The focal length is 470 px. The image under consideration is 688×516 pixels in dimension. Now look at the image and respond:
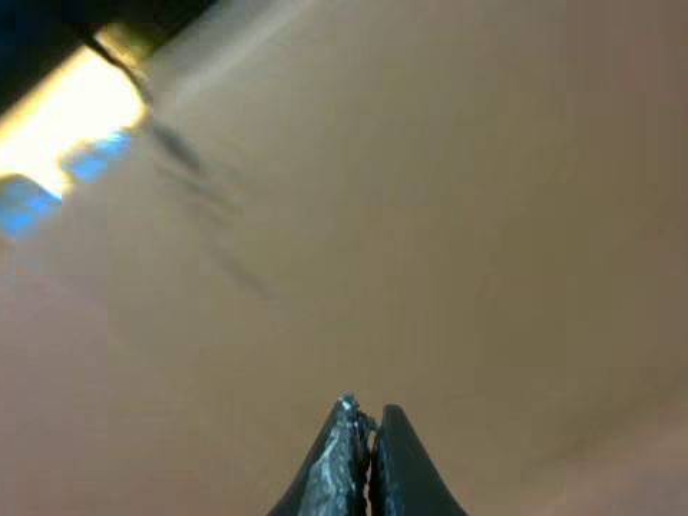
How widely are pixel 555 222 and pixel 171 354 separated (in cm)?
54.3

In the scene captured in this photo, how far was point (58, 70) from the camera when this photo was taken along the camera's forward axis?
2395 millimetres

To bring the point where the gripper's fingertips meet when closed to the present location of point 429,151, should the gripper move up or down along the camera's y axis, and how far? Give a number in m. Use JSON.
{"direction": "up", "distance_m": 0.166}

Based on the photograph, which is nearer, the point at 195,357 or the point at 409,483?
the point at 409,483

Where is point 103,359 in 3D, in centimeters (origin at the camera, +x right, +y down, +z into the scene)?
(-32.7, 13.8, 65.9)

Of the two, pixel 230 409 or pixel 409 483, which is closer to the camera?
pixel 409 483

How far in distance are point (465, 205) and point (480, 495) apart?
1.478 feet

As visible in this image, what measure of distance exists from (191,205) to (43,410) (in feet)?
1.22

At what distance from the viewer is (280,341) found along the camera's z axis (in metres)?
0.64

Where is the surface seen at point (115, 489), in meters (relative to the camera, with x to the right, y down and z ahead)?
(-0.337, 0.343, 0.711)

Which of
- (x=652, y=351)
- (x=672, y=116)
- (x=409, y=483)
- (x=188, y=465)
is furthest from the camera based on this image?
(x=188, y=465)

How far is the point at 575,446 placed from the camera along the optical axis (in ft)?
2.21

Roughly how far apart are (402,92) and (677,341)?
1.702 feet

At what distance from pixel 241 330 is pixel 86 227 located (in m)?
0.23

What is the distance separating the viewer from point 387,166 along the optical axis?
0.57 metres

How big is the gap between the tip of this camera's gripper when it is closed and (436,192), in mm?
510

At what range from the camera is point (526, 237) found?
588 mm

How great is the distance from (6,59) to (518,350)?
2804 millimetres

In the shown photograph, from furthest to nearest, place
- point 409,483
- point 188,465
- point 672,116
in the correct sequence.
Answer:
point 188,465 > point 672,116 > point 409,483

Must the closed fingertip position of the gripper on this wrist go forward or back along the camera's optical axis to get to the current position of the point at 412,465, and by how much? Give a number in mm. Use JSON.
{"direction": "back", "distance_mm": 28}

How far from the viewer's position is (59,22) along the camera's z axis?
2.32 meters

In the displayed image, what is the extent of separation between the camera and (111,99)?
2427 mm

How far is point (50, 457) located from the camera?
70.2 cm

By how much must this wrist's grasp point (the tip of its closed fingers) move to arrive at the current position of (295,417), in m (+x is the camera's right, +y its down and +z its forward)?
(-0.074, 0.194, 0.576)

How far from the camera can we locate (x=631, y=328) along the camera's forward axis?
0.62m

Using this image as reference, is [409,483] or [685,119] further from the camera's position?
[685,119]

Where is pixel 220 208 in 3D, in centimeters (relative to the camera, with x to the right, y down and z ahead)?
(-15.5, -6.3, 59.9)
